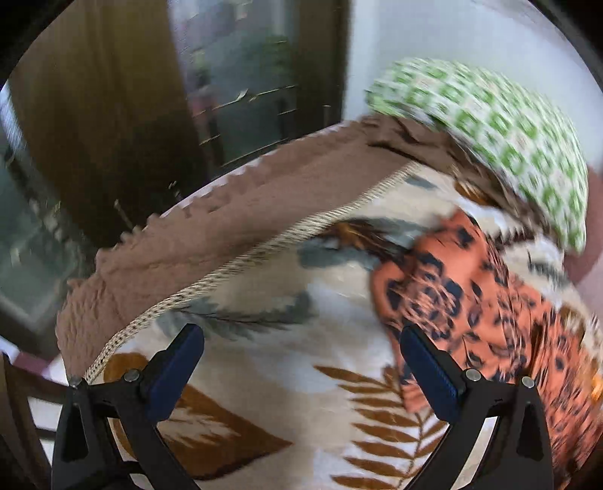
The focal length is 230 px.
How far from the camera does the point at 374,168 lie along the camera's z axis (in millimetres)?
301

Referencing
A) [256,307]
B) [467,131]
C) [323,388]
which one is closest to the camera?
[323,388]

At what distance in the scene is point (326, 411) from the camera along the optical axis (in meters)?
0.147

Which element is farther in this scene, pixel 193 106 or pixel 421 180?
pixel 193 106

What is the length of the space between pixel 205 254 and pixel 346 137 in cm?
28.5

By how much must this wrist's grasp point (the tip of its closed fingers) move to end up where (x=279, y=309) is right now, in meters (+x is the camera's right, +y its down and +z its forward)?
(-0.018, 0.008, 0.062)

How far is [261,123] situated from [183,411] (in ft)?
2.486

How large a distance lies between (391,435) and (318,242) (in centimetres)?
18.7

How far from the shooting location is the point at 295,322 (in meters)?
0.186

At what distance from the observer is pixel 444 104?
26.4cm

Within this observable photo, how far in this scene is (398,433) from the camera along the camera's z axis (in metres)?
0.134

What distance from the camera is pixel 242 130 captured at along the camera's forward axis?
61.8cm

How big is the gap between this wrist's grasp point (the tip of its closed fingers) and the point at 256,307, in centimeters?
7.2

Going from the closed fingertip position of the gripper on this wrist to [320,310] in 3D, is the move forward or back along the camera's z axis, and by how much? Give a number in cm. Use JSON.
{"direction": "forward", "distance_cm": 6.4}

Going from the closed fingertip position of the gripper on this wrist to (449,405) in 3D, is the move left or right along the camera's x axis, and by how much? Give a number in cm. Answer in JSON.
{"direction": "right", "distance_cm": 5.2}

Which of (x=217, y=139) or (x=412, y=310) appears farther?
(x=217, y=139)

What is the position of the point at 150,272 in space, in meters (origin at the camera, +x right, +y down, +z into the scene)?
(-0.152, 0.013, 0.199)

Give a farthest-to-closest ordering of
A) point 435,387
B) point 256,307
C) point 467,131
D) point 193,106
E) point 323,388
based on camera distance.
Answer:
point 193,106 > point 467,131 > point 256,307 > point 323,388 > point 435,387

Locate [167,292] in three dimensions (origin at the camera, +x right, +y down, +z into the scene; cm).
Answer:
(-12.4, 3.1, 18.9)

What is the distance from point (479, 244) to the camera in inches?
6.84

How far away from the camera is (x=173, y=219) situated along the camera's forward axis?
0.758 ft

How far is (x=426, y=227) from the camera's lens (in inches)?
9.45

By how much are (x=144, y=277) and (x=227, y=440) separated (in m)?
0.171

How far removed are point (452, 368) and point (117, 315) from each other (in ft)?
0.870

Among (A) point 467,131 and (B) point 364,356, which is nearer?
(B) point 364,356

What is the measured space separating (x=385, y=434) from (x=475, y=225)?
21.4 cm

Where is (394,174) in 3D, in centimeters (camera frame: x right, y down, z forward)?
(13.4, -12.1, 29.7)
